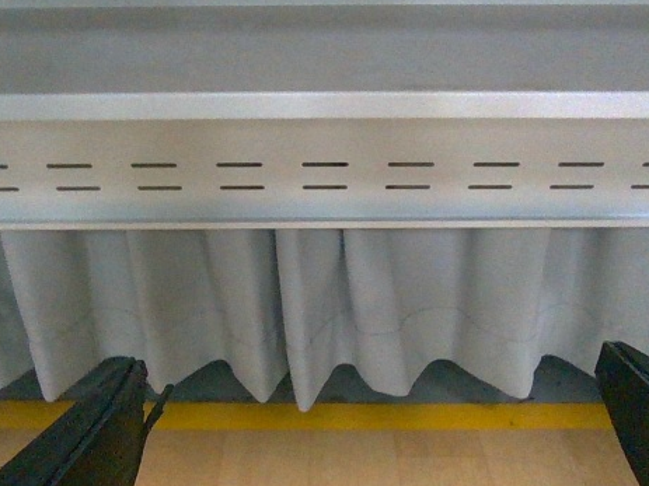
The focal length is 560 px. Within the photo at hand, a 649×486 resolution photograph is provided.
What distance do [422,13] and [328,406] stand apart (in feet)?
1.825

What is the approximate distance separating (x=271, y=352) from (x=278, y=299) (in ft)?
0.277

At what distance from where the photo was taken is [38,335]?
2.379 ft

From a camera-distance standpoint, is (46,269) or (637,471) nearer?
(637,471)

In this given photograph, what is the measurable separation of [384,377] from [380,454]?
4.10 inches

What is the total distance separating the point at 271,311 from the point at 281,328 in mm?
49

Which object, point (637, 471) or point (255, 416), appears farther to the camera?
point (255, 416)

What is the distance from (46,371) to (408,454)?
20.20 inches

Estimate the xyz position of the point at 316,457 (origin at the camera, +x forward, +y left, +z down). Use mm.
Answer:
(769, 12, 295)

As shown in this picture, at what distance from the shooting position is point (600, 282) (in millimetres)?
752

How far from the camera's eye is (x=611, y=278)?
0.735 metres

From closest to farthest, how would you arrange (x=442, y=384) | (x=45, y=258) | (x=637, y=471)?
(x=637, y=471) < (x=45, y=258) < (x=442, y=384)

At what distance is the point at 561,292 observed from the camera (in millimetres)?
791

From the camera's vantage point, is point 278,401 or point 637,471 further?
point 278,401

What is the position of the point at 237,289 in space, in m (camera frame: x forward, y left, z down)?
(0.721, 0.113, 0.060)

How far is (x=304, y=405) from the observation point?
80.2cm

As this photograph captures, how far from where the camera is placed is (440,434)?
80.1 cm

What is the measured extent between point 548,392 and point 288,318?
1.448 ft

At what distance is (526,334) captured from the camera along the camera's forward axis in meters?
0.738

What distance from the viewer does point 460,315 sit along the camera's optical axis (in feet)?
2.602

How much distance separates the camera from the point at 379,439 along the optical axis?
0.794m

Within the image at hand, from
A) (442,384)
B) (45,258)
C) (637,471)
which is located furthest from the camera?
(442,384)

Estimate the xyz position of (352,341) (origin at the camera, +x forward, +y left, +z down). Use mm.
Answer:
(818, -40, 143)
